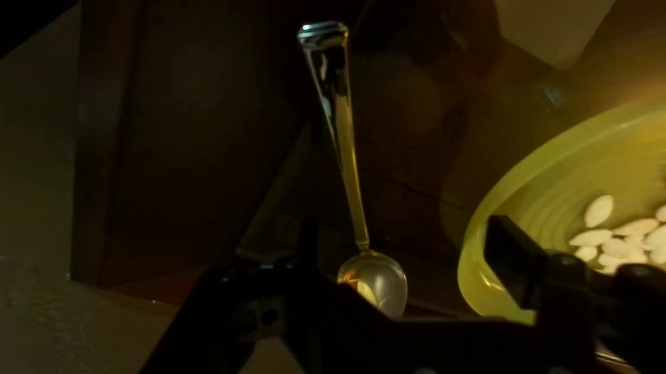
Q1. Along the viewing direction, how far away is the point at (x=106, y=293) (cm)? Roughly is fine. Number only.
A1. 25

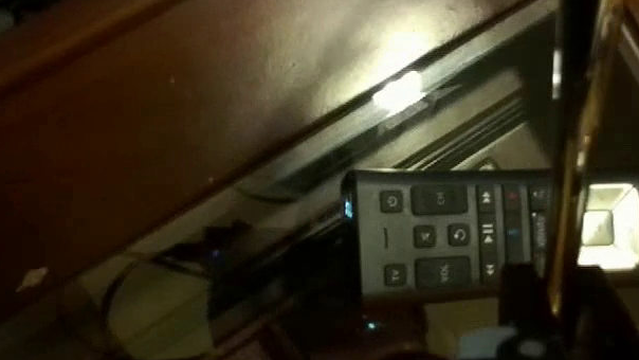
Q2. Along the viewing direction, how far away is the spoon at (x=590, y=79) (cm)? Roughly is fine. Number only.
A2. 12

